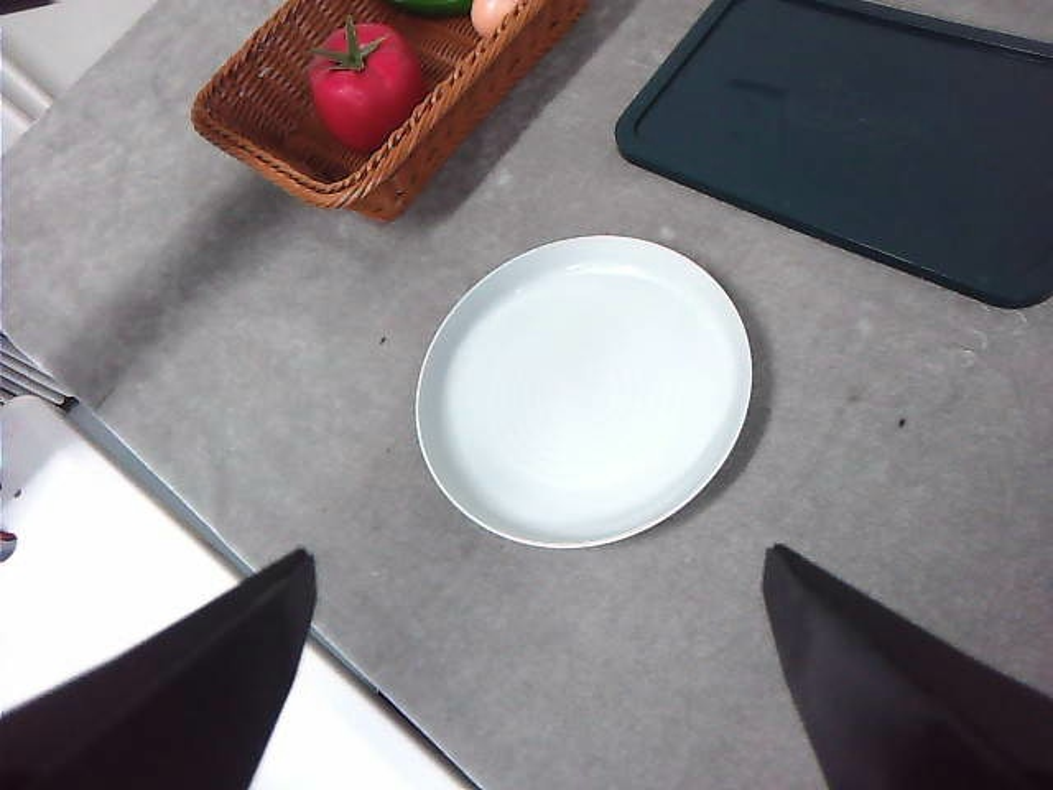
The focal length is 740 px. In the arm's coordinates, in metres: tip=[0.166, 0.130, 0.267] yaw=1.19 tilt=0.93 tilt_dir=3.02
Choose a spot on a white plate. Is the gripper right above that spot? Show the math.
White plate: pixel (584, 390)
Going straight down, the gripper lands at: (716, 726)
Gap right in the image ≈ -0.052 m
Gap up in the image ≈ 0.170 m
Image right, in the arm's axes = (cos(yaw), sin(yaw)) = (cos(1.19), sin(1.19)) = (0.372, 0.928)
Image up, in the arm's axes = (-sin(yaw), cos(yaw)) = (-0.928, 0.372)
Move = gap right × image right + gap up × image up = -0.052 × (0.372, 0.928) + 0.170 × (-0.928, 0.372) = (-0.177, 0.015) m
New position = tip + move = (0.166, 0.130) + (-0.177, 0.015) = (-0.011, 0.145) m
Distance to move = √((-0.177)² + 0.015²) = 0.178 m
Lined up (within 0.02 m)? 0.178 ≥ 0.02, so no
